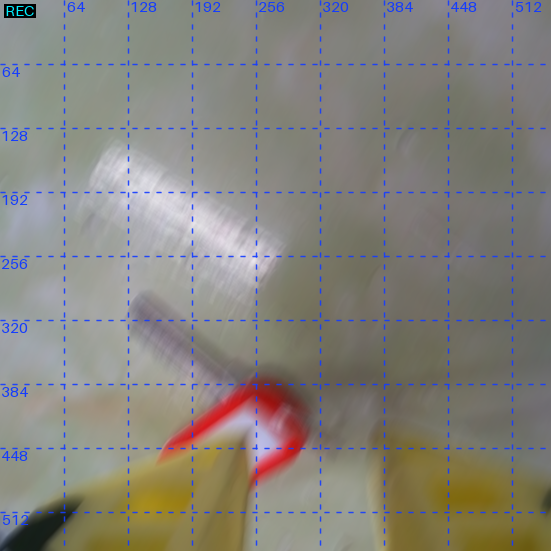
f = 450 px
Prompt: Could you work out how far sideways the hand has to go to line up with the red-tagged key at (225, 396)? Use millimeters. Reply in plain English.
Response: Close to 21 millimetres left.

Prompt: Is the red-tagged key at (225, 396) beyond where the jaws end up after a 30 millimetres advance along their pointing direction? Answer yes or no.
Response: no

